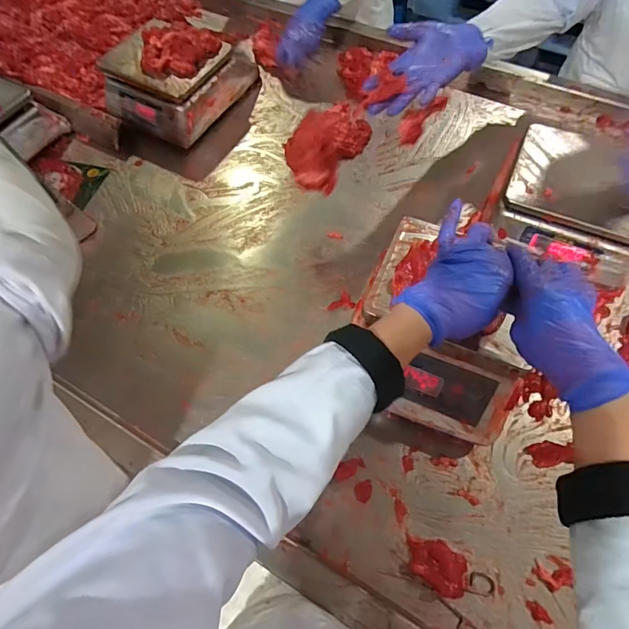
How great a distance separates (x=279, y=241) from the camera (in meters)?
0.77

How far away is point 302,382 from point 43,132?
2.818 feet

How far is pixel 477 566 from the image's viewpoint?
0.52 meters

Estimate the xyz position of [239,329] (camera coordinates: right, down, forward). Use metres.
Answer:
(-0.120, 0.024, 0.679)

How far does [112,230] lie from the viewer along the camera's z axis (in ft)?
2.58

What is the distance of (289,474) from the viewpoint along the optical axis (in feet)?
0.99

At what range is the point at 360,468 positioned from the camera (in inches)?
22.51

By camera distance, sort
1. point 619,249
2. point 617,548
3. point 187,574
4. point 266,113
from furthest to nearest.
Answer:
1. point 266,113
2. point 619,249
3. point 617,548
4. point 187,574

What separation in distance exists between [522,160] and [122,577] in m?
0.75

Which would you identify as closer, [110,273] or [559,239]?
[559,239]

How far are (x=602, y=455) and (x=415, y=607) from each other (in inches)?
12.41

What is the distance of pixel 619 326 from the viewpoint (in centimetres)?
66.3

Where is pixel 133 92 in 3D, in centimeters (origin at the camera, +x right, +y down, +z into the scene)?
(-36.5, -44.8, 85.3)

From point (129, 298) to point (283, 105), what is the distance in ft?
1.80

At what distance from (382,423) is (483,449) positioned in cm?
14.3

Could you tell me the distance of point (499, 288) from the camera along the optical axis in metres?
0.40

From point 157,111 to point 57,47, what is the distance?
0.38m

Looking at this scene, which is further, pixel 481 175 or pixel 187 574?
pixel 481 175

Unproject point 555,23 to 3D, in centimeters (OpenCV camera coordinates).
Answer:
(41.0, -49.6, 72.1)

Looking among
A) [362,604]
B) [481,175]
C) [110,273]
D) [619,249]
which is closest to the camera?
[362,604]

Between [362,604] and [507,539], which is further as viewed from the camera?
[507,539]

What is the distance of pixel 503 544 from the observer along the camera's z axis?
53.0 centimetres

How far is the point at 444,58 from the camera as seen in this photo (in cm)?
61.5
